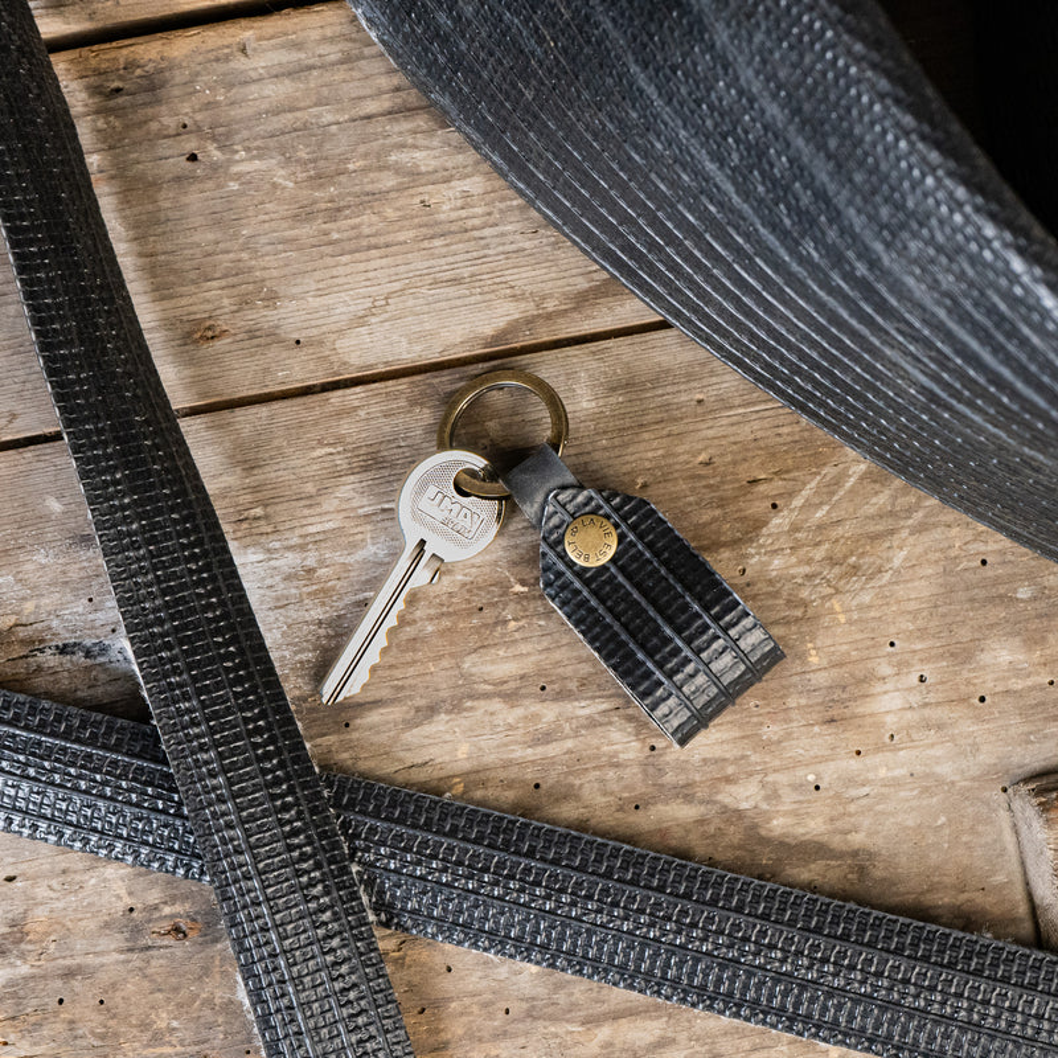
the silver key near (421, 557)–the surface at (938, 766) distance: 0.12 m
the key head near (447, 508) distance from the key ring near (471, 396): 0.02 m
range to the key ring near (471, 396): 0.31 m
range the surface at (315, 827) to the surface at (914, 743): 0.12 m
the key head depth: 0.30 m
